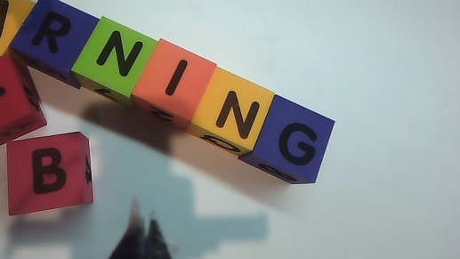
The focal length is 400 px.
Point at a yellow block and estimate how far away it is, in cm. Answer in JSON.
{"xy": [230, 114], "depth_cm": 30.6}
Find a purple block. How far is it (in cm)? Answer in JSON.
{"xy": [291, 144], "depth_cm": 30.4}
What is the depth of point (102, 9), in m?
0.37
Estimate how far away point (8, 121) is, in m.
0.29
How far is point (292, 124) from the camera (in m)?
0.31
